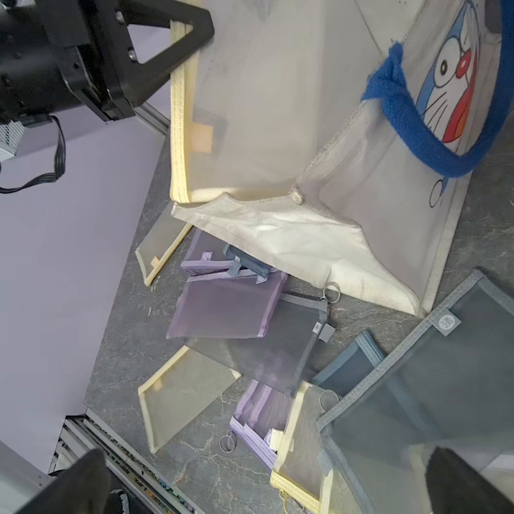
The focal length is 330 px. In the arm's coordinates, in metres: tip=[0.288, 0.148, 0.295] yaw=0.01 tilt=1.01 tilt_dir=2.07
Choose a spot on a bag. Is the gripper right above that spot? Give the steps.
Bag: pixel (343, 210)
Spot straight below the gripper: (450, 440)
Offset right in the picture ≈ -0.007 m
Offset up in the picture ≈ 0.136 m
Picture right, in the arm's axes = (cos(yaw), sin(yaw)) = (cos(0.01), sin(0.01)) = (1.000, 0.010)
Picture up, in the arm's axes = (-sin(yaw), cos(yaw)) = (-0.010, 1.000)
Move = offset right × picture right + offset up × picture up = -0.007 × (1.000, 0.010) + 0.136 × (-0.010, 1.000) = (-0.008, 0.136) m
Target = tip + move = (0.288, 0.148) + (-0.008, 0.136) = (0.280, 0.284) m
Distance to move = √((-0.008)² + 0.136²) = 0.136 m
Lined up (within 0.02 m)? 0.136 ≥ 0.02, so no
